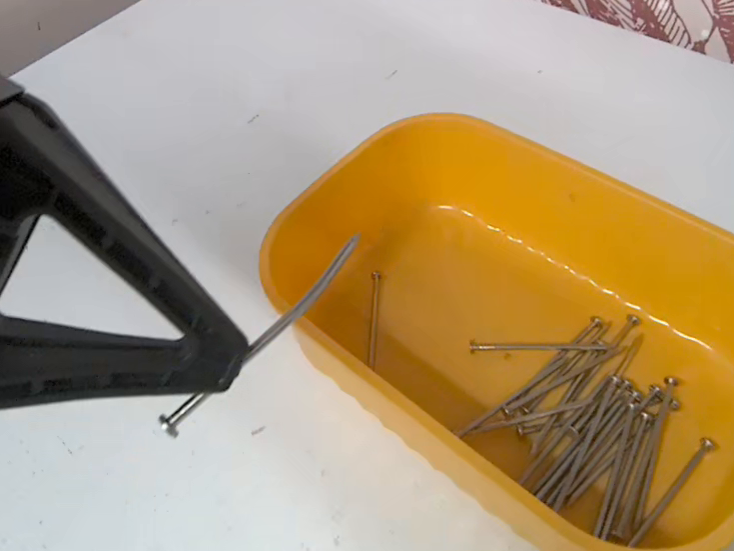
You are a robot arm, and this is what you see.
Question: Estimate the distance from the camera to the point at column 435, row 67. Round it.
Answer: 21in.

Question: How far away does the point at column 306, row 527 sit from the point where this was shot? Round it.
Answer: 13in.

Question: What distance separates the point at column 592, row 128 from the camera? Round it.
Answer: 19in.

Question: What distance is there between the point at column 110, row 504 and the point at column 306, row 527? Round it.
Answer: 4in.

Question: Which object lies further away from the lens, the point at column 385, row 281 or the point at column 728, row 467?
Answer: The point at column 385, row 281.

